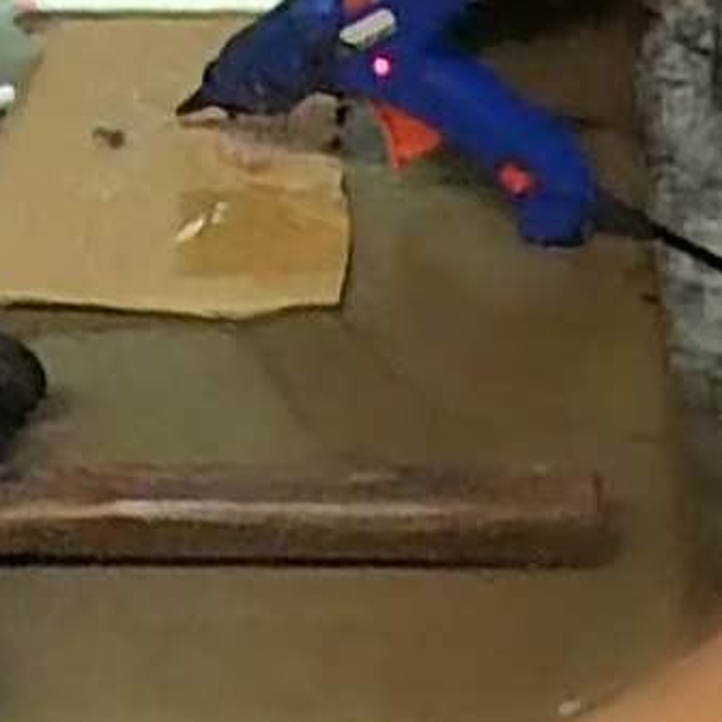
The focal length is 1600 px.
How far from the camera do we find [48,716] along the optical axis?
398 mm

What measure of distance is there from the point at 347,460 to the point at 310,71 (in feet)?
0.42

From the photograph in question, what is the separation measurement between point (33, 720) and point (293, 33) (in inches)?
8.78

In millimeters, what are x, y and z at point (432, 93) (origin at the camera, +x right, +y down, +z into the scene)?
(22, -83, 495)

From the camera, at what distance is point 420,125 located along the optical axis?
0.51 meters

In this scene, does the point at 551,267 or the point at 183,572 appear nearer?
the point at 183,572

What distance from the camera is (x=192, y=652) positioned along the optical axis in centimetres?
41.5

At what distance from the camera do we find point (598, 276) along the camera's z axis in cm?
50.8

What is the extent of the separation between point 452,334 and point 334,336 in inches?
1.47

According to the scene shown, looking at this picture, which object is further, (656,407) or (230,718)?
(656,407)

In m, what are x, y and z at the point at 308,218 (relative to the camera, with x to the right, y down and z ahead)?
(-0.018, -0.048, 0.531)

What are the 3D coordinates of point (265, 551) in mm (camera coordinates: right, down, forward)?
(-25, 50, 424)

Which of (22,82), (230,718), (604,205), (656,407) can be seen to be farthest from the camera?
(22,82)

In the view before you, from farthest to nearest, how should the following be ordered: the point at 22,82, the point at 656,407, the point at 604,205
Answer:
the point at 22,82
the point at 604,205
the point at 656,407

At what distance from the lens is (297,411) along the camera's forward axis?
48.0 cm

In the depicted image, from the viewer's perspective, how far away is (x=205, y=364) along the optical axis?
1.612ft

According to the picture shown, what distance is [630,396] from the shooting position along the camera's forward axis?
46.8cm

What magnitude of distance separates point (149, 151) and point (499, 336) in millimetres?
146

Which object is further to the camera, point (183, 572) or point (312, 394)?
point (312, 394)

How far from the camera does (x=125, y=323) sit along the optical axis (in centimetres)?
50.0

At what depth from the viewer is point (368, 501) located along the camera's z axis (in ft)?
1.37

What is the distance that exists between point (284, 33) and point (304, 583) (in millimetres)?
177

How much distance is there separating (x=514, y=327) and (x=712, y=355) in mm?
201
